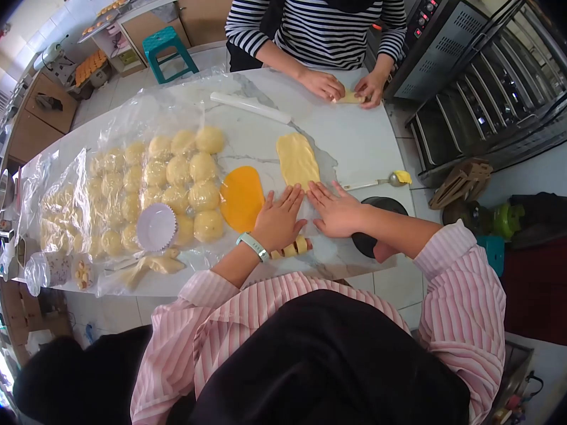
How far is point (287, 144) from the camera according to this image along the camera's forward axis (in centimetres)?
49.9

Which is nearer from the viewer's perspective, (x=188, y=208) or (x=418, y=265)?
(x=418, y=265)

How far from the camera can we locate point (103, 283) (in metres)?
0.38

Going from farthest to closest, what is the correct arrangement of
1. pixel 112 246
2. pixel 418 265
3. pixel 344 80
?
pixel 344 80, pixel 112 246, pixel 418 265

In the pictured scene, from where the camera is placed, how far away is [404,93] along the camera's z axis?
1223 millimetres

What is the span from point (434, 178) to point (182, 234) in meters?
1.45

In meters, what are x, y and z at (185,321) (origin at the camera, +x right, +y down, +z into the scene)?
(-0.131, 0.145, 0.246)

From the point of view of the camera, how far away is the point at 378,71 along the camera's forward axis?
1.575 feet

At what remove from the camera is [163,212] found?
389 millimetres

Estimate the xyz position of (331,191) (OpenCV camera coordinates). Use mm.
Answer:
(104, -45, 464)

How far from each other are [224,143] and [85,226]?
45.0 cm

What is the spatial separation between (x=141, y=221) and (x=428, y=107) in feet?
5.21

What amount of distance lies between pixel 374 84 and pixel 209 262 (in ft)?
2.00

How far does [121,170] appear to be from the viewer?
1.431ft

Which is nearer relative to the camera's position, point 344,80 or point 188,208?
point 188,208

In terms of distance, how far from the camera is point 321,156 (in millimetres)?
497

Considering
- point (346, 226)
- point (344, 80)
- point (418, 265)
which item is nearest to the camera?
point (418, 265)

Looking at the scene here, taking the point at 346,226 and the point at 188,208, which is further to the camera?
the point at 188,208

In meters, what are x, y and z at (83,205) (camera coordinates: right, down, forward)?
(-0.545, -0.022, 0.412)

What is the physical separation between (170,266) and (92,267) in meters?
0.28

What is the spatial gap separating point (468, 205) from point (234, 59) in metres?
1.88

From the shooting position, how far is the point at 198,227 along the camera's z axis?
0.43 metres

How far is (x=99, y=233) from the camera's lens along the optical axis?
1.376 feet
